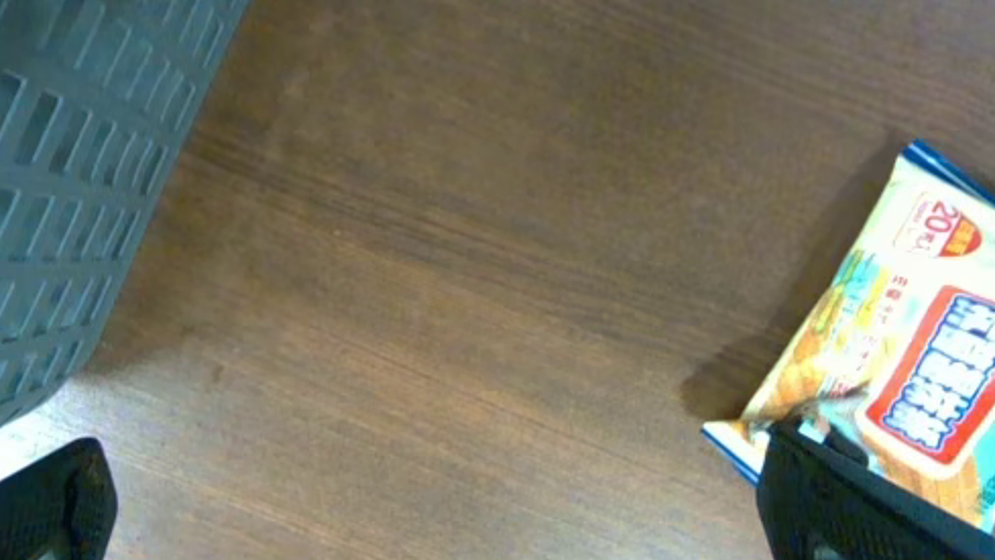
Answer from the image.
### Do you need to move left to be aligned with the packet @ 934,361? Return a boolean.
False

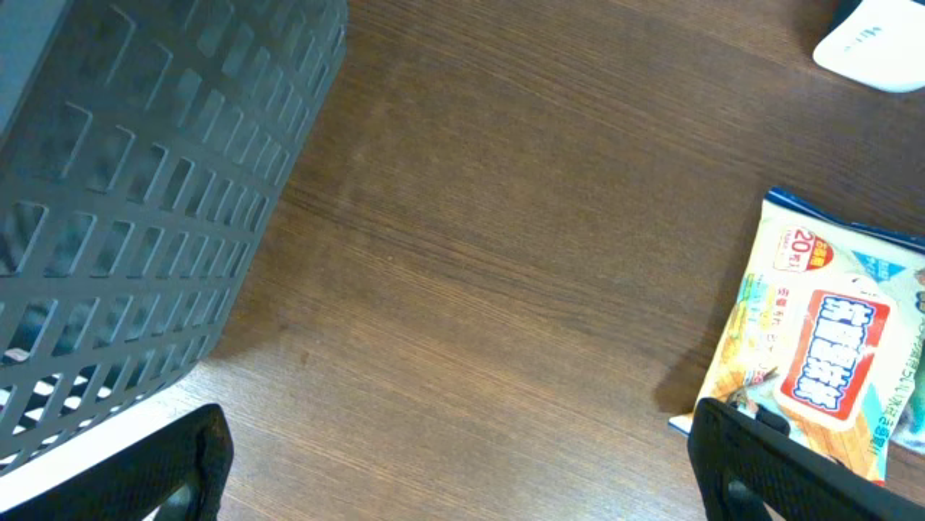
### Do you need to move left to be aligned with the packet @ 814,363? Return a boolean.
False

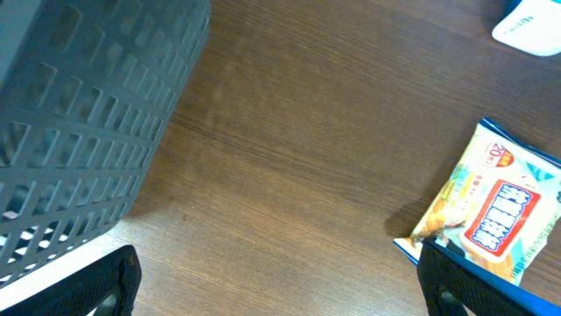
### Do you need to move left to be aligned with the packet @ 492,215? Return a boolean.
False

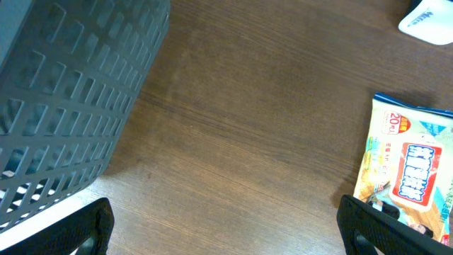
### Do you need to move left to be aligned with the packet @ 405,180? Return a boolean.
False

